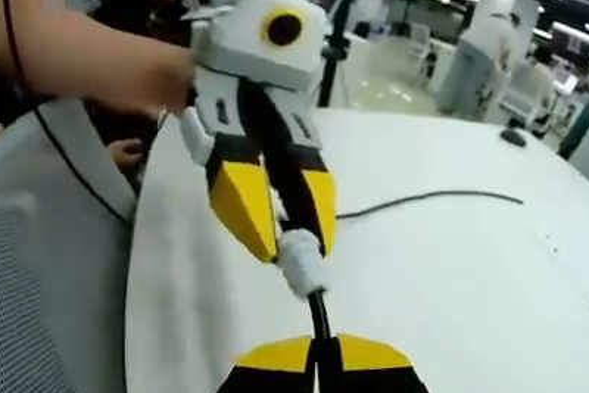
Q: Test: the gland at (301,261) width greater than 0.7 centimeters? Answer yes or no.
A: yes
